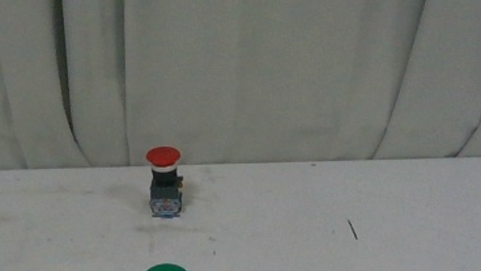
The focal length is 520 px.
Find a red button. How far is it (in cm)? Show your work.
Position in the image: (161, 156)
Edge pixels: (147, 157), (179, 157)
Apparent size = 179 − 147 = 32 px
True size ≈ 3.6 cm
Distance = focal length × true size / apparent size = 520 × 3.6 / 32 = 58.5 cm
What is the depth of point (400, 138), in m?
0.689
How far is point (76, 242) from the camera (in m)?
0.571
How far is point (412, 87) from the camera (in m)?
0.634
